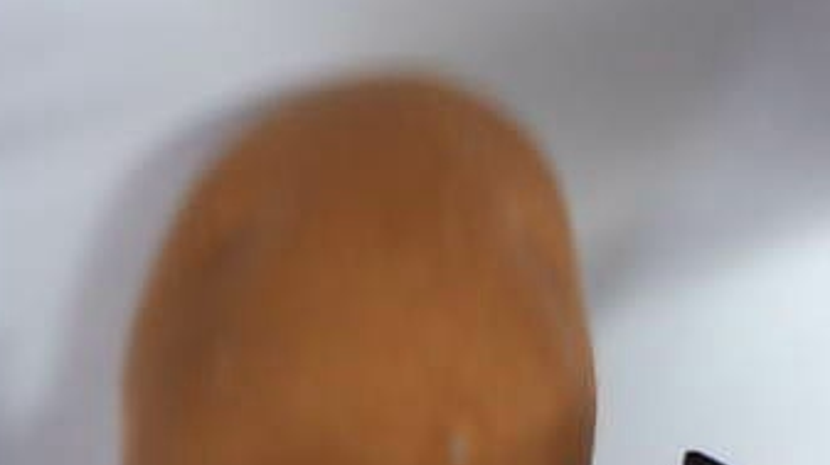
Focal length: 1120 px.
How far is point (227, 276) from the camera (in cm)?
15.8
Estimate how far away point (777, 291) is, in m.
0.195
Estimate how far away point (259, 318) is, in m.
0.149
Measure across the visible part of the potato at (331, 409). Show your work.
Actual size ≈ 6.8 cm
Edges: (124, 398), (594, 424)
Size in pixels = sqrt((594 - 124)^2 + (424 - 398)^2) = 471 px
